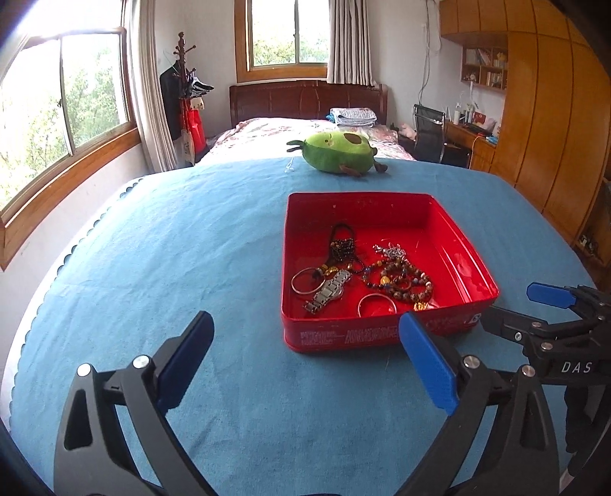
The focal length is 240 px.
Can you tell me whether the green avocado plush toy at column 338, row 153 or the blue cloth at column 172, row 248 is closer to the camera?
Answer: the blue cloth
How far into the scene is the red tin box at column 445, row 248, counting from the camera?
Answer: approx. 32.6 centimeters
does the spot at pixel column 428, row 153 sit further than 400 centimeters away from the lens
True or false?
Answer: false
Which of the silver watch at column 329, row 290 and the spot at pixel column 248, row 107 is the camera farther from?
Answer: the spot at pixel column 248, row 107
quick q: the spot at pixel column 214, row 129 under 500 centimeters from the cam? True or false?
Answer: true
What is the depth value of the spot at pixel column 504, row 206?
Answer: approx. 47.5 centimeters
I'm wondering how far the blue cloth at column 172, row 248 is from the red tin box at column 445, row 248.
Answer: approx. 45.6 centimeters
